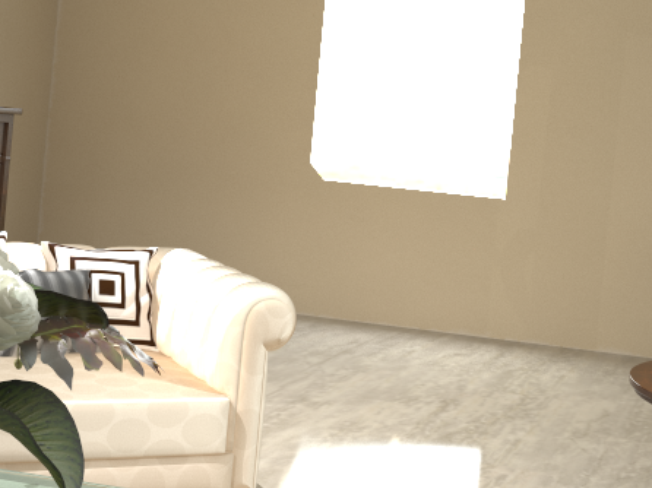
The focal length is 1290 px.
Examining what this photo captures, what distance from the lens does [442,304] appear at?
18.6ft

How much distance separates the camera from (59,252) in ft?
9.37

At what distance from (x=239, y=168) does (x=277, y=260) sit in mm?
449

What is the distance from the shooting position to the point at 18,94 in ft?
19.3

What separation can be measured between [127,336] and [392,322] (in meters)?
2.98

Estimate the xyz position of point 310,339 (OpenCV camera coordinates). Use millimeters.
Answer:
(-56, 378, 5228)

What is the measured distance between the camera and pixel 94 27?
6062mm

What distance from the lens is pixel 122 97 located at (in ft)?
19.8

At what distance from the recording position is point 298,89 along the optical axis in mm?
5794

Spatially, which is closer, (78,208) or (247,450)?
(247,450)

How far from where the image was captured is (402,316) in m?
5.72

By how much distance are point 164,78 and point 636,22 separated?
215 centimetres

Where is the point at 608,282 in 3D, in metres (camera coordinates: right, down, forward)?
(1.20, 0.17, 5.44)

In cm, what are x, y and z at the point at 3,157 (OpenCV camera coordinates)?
(-119, -33, 498)

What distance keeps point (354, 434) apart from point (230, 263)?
2.32 m

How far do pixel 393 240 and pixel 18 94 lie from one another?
178 centimetres

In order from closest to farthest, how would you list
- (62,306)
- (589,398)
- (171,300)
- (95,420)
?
(62,306)
(95,420)
(171,300)
(589,398)

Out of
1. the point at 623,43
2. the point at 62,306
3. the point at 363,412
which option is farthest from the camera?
the point at 623,43

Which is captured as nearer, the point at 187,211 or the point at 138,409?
the point at 138,409

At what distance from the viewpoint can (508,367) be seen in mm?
4945

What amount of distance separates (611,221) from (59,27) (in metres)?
2.69

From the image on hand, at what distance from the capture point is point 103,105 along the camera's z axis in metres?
6.07

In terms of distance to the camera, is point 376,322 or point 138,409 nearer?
point 138,409
